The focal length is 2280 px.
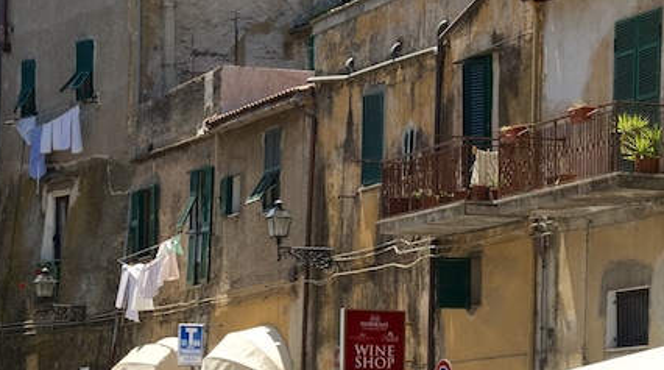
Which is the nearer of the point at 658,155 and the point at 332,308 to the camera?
the point at 658,155

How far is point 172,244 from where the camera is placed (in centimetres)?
4089

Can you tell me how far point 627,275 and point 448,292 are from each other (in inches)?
182

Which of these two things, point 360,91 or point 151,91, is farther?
point 151,91

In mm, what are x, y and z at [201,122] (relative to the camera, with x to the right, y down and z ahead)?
(-2290, -1097, 40132)

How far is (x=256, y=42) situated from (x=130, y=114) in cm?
276

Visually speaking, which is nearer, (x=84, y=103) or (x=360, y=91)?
(x=360, y=91)

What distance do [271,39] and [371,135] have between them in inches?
371

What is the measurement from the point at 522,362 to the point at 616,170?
4.35 meters

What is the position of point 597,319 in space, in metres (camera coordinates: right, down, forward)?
(3.24, 1.64, 27.75)

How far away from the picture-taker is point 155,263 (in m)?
41.0

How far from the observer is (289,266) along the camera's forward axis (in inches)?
1450

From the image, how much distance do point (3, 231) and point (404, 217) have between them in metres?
19.6

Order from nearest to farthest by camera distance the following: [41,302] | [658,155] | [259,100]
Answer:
[658,155] → [259,100] → [41,302]

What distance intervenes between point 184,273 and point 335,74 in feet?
20.7

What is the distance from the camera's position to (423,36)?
33487 mm

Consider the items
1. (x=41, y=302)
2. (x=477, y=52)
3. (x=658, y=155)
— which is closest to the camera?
(x=658, y=155)

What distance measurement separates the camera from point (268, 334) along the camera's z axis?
3705cm

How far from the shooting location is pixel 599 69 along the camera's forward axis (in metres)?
28.1

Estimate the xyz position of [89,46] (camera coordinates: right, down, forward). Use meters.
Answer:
(-4.75, -2.72, 44.74)

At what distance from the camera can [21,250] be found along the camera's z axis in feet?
156

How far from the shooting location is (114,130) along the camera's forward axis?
43.9m

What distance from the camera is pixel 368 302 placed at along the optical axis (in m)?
34.3
